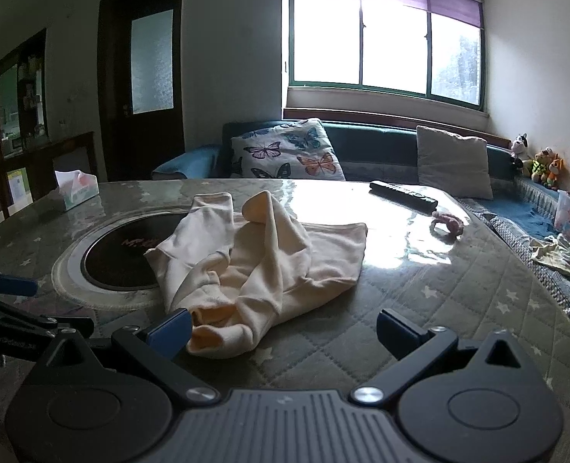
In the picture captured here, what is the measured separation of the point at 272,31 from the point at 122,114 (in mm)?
1606

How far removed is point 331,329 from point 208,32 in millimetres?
2278

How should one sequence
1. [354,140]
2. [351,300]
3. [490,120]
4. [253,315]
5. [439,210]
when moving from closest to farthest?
[253,315]
[351,300]
[439,210]
[354,140]
[490,120]

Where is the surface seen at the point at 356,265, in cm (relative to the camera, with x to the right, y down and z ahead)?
(8.9, 4.2, 34.6)

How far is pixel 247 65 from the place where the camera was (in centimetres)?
185.4

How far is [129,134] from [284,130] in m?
1.566

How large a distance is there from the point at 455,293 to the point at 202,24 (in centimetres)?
233.7

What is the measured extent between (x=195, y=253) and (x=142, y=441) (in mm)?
344

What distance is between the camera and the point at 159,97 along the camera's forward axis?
2.345m

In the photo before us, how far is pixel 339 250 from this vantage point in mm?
391

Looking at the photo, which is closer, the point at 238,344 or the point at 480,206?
the point at 238,344

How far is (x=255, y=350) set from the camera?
23.5 cm

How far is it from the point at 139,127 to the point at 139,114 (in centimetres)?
12.3

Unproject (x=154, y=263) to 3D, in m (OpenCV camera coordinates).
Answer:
(-0.173, 0.041, 0.351)

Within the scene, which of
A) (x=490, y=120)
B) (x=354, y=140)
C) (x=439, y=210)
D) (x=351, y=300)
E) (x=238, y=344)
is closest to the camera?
(x=238, y=344)

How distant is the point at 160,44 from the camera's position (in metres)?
2.090

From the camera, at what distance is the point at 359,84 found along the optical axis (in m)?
2.481

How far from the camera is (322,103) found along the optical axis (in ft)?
8.103

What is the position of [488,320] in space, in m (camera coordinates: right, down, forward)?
(0.230, 0.098, 0.251)

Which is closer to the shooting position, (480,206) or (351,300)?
(351,300)

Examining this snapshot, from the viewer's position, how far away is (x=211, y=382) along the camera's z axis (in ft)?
0.664

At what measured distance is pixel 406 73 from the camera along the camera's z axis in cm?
236.2
